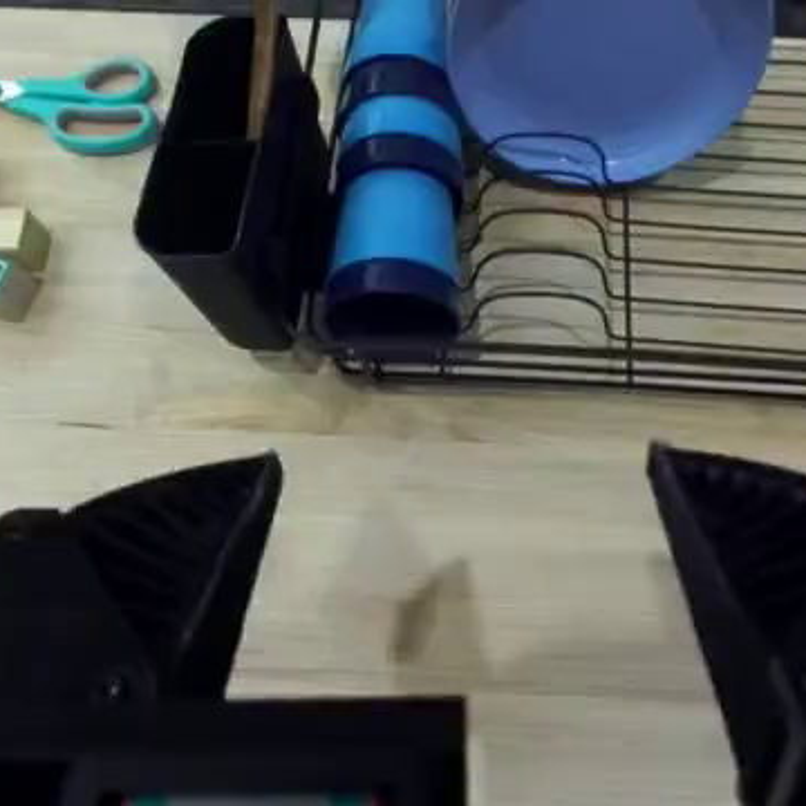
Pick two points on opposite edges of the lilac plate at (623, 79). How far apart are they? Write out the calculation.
True span ≈ 17.0 cm
Edges: (455, 94), (751, 94)
Apparent span = 751 - 455 = 296 px
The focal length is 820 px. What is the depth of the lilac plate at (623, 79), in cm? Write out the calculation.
Depth = focal length × true span / apparent span = 820 × 17.0 / 296 = 47.1 cm
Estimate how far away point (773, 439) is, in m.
0.48
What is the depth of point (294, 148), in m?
0.43
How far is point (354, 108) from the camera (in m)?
0.46
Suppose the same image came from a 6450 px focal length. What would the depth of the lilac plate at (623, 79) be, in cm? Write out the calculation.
Depth = focal length × true span / apparent span = 6450 × 17.0 / 296 = 370.4 cm
